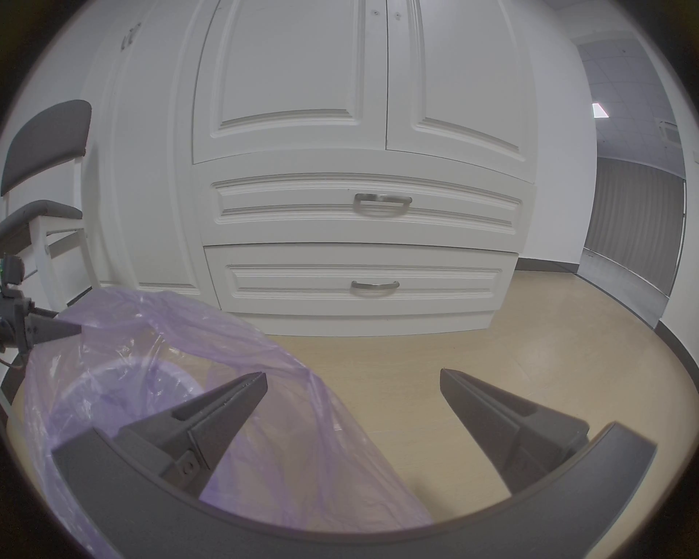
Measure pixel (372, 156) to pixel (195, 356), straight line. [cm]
My estimate is 61.7 cm.
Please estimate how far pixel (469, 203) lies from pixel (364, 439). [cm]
Looks like 49.4 cm.
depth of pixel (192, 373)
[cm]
Its depth is about 34.2 cm.
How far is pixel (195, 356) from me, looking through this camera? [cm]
About 38.5 cm from the camera.
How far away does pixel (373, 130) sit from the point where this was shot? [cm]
Looks like 28.7 cm.
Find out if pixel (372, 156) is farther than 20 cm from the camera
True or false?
true
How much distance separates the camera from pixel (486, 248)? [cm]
Maybe 38.3 cm.
